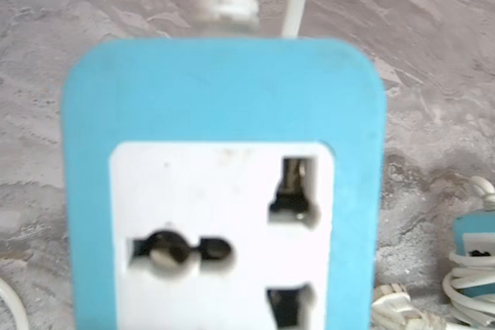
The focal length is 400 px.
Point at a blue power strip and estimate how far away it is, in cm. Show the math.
Pixel: (219, 91)
Edge pixels: (73, 276), (372, 276)
Span in pixels = 372 - 73 = 299 px
Real span ≈ 4.9 cm
Distance = focal length * real span / span in pixels = 400 * 4.9 / 299 = 6.6 cm
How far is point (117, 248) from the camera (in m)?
0.064
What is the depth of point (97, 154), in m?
0.062
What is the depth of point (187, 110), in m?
0.061
